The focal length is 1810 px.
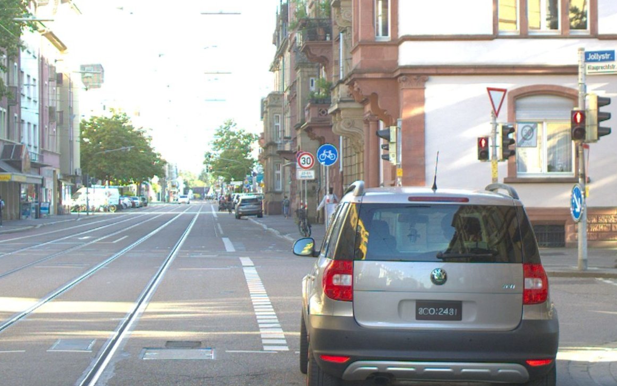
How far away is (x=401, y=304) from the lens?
12.4m

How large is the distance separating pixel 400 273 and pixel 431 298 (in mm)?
273

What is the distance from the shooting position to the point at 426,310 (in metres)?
12.4

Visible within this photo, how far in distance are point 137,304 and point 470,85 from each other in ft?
80.2

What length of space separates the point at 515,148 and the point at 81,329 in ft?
95.0

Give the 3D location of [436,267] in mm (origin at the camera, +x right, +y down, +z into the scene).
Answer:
(870, 502, 12375)

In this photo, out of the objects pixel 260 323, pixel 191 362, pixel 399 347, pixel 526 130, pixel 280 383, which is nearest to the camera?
pixel 399 347

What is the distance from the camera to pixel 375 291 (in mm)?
12440

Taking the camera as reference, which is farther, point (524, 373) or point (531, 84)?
point (531, 84)

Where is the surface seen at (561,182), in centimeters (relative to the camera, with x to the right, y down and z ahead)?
(675, -27, 4868)

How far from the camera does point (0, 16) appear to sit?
7561 cm

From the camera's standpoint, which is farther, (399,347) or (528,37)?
(528,37)

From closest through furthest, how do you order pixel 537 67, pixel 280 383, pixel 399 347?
pixel 399 347 < pixel 280 383 < pixel 537 67

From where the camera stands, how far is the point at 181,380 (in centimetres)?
1538

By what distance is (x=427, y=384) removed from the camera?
12409 mm

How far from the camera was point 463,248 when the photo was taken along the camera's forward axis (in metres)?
12.5

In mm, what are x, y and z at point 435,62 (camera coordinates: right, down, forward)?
(3378, -3449, 48459)

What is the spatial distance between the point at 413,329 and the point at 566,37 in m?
37.2

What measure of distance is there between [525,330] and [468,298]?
45 centimetres

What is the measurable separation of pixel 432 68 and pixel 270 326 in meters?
28.2

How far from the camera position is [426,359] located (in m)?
12.3

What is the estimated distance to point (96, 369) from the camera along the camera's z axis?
1612 cm

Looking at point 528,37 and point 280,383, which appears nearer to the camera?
point 280,383
